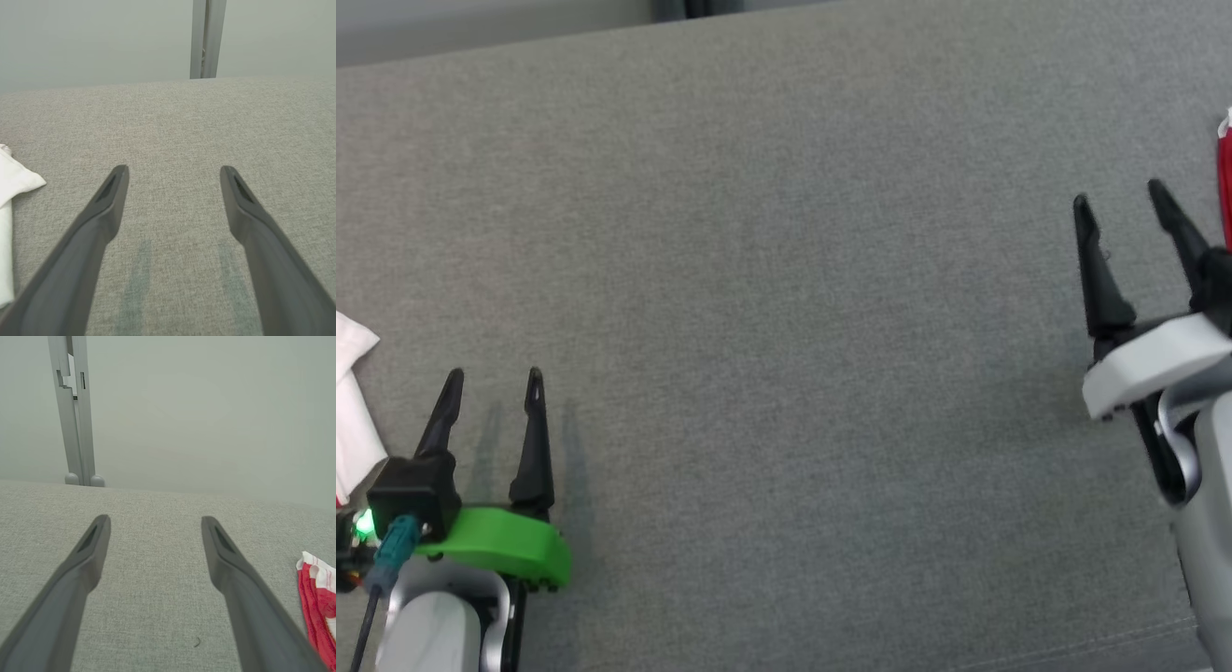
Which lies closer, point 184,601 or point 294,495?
point 184,601

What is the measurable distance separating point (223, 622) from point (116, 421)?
0.50 metres

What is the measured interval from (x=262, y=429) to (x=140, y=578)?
521 millimetres

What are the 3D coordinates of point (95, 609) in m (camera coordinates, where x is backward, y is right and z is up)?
(-0.185, -0.060, -0.087)

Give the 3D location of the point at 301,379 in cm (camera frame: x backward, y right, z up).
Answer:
(-53.1, 29.7, 27.7)

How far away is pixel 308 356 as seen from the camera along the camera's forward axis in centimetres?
50.6

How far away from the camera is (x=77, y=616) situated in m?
0.07

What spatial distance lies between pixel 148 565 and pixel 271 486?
563 mm

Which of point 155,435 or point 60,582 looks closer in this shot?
point 60,582

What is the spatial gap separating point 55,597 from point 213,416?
572 mm

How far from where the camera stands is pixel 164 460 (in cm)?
62.5

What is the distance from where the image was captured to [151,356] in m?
0.49

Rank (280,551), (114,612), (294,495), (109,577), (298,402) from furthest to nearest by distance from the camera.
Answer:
(294,495) > (298,402) > (280,551) > (109,577) > (114,612)

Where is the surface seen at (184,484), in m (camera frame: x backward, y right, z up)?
(-0.670, 0.047, 0.055)

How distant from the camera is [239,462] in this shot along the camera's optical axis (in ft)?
2.09

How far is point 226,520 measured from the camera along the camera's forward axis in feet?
1.04

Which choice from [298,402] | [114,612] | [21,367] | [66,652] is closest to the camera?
[66,652]

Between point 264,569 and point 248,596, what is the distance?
20.1 centimetres

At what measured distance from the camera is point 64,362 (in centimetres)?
48.4

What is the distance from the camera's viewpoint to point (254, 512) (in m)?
0.35

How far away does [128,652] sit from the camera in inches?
6.48

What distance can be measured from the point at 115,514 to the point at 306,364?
53.3 centimetres

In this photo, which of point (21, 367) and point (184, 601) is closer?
point (184, 601)
